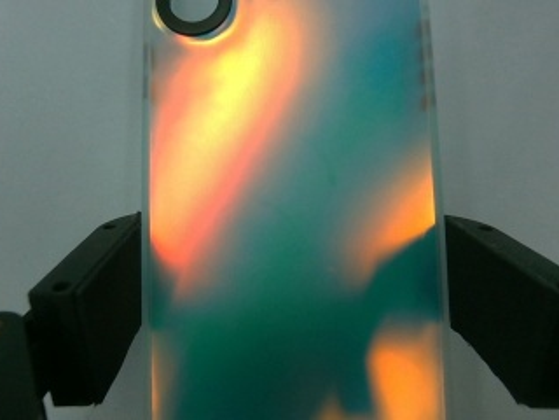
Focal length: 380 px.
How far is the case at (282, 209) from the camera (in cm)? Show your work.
Physical size ≈ 6.6 cm
Opposite edges: (147, 209), (439, 209)
Size in the image = 439 - 147 = 292 px
Depth = focal length · physical size / size in the image = 380 · 6.6 / 292 = 8.6 cm
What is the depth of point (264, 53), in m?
0.090
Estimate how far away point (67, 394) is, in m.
0.068
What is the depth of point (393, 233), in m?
0.084
